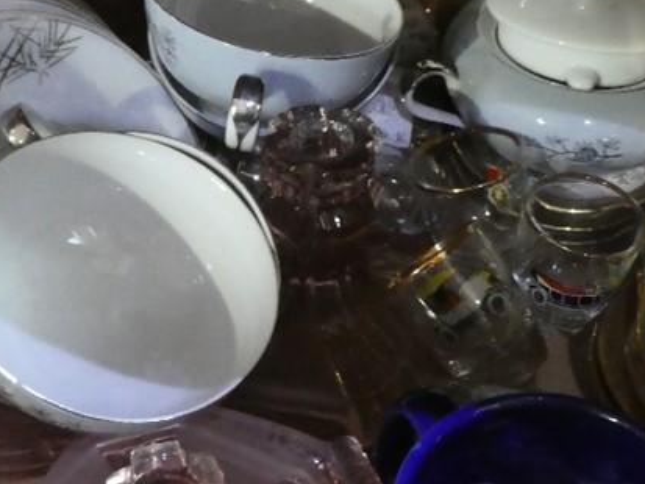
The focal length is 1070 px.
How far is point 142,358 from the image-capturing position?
0.59 meters

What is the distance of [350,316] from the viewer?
618 millimetres

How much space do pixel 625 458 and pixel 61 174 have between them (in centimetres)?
34

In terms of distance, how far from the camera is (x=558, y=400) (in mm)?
483

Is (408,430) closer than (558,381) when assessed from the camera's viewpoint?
Yes

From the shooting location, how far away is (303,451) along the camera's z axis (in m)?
0.52

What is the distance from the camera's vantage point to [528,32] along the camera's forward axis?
64 cm

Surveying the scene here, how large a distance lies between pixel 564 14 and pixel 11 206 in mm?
348

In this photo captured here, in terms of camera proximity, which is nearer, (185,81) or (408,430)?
(408,430)

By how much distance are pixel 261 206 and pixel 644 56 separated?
0.83 ft

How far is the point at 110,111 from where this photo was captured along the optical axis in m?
0.65

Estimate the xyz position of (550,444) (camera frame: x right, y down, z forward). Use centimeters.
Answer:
(11, 9, 50)

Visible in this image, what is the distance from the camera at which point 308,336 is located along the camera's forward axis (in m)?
0.62

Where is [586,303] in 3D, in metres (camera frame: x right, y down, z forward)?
(0.16, 0.04, 0.64)

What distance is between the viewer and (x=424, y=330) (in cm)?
62

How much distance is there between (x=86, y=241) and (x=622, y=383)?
1.07ft

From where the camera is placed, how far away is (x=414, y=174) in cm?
67

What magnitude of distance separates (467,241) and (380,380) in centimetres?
10

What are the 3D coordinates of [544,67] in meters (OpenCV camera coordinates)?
(0.14, -0.11, 0.65)

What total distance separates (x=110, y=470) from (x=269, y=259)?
13cm

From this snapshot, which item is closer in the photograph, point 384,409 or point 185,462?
point 185,462
